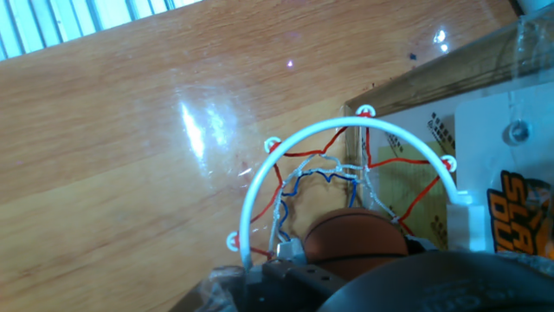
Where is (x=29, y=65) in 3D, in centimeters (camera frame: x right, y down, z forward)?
(-30.5, -11.2, 47.3)

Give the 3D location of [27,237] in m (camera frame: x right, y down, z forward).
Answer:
(-0.305, 0.094, 0.468)

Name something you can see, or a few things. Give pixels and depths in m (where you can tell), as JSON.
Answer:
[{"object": "basket", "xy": [347, 148], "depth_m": 0.496}, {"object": "basketball", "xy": [355, 233]}]

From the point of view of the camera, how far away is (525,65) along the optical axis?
0.22 m

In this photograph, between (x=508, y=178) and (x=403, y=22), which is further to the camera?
(x=403, y=22)

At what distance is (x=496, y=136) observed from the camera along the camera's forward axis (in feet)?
0.78

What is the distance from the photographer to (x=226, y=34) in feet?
1.62

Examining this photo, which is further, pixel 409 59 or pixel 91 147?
pixel 409 59

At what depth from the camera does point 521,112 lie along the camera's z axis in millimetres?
218

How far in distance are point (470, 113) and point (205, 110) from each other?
12.54 inches

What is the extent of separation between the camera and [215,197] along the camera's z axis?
487 millimetres

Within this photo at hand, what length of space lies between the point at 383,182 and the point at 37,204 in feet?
1.33

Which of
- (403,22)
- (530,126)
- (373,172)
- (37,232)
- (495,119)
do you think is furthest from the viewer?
(403,22)

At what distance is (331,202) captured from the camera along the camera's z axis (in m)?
0.50

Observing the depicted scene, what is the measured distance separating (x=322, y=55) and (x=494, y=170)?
0.31 metres

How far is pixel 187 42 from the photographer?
0.49 metres

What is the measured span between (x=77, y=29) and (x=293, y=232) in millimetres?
365

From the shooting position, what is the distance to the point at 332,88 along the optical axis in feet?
1.65
